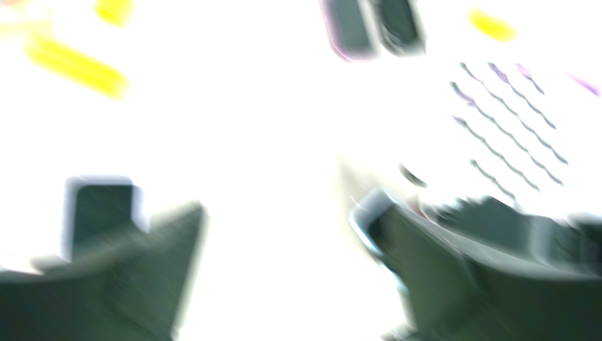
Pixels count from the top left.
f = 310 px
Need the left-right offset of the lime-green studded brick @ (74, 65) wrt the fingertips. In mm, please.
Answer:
261 mm to the left
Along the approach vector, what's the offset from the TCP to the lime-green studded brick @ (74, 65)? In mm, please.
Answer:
241 mm
